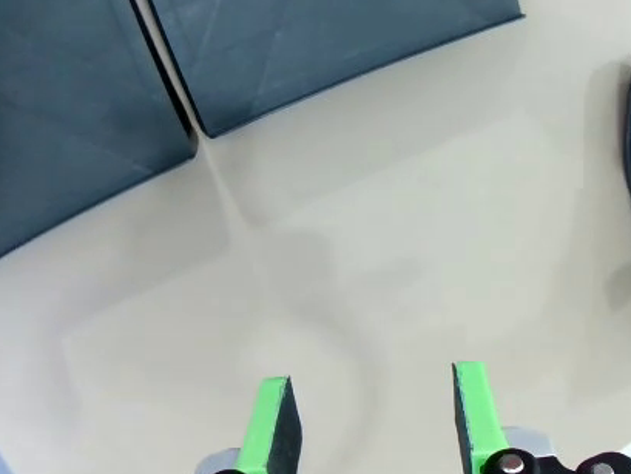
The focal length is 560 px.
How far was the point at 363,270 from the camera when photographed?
39.4 cm

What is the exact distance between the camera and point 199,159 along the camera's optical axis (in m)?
0.369

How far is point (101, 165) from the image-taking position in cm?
29.9

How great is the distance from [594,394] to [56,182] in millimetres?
450

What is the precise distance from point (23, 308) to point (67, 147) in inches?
5.52

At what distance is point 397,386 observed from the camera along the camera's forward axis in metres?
0.408

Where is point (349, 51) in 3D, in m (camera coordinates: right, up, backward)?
(0.018, 0.107, -0.312)

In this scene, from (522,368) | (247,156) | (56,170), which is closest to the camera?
(56,170)

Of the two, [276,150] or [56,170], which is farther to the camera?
[276,150]

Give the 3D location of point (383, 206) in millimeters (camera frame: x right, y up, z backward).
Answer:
(47, 22, -390)

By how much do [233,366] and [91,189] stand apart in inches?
6.38

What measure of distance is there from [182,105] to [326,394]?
226mm

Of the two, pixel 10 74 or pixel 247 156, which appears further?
pixel 247 156

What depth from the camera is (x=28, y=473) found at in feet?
1.228

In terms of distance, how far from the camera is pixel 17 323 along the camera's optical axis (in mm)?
363

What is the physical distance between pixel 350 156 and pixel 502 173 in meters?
0.116

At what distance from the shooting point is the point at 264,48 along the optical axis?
0.988ft

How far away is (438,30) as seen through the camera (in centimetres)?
31.8

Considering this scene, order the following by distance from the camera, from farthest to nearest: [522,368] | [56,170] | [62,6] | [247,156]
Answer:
[522,368], [247,156], [56,170], [62,6]

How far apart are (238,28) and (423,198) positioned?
0.179 meters

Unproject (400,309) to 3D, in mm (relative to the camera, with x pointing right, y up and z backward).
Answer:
(61, -53, -401)

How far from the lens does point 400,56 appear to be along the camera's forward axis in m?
0.319
